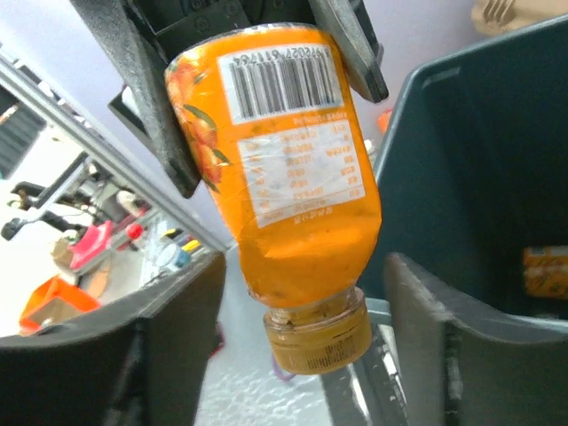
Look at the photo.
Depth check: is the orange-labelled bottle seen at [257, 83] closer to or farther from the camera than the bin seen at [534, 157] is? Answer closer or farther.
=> closer
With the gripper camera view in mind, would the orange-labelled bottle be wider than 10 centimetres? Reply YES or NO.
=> NO
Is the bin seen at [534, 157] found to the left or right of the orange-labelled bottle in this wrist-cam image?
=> right
